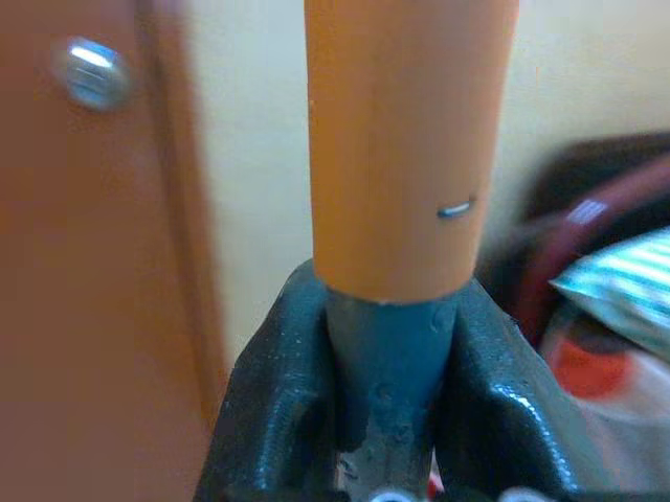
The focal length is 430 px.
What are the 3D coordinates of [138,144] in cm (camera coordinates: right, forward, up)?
(-21.7, 45.9, 11.6)

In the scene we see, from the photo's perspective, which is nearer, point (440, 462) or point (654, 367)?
point (440, 462)

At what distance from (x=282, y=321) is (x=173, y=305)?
543 millimetres

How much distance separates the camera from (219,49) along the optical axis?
1.494 ft

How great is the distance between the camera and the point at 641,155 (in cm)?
81.7

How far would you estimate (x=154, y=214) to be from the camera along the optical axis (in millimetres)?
504

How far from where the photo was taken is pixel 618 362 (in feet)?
1.97

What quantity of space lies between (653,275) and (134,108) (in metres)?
0.67

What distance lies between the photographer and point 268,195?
1.822 feet

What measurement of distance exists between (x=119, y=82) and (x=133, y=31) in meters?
0.05

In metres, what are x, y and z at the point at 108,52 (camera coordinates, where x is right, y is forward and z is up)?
(-0.218, 0.400, 0.188)

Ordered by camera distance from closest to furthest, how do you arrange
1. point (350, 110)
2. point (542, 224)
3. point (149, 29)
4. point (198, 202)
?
point (350, 110)
point (149, 29)
point (198, 202)
point (542, 224)

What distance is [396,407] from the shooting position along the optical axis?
0.220ft

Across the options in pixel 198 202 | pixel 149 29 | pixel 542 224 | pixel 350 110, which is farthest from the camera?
pixel 542 224

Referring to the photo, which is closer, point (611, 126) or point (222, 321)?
point (222, 321)

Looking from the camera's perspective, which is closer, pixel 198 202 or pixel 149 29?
pixel 149 29

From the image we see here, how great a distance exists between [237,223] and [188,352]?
0.677ft

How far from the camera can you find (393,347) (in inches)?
2.39

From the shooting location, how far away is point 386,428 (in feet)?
0.23

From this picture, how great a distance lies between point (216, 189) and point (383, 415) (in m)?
0.49

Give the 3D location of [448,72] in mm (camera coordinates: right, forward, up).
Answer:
(13, 50, 21)

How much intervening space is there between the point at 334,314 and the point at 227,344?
1.984 ft

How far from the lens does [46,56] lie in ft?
1.26
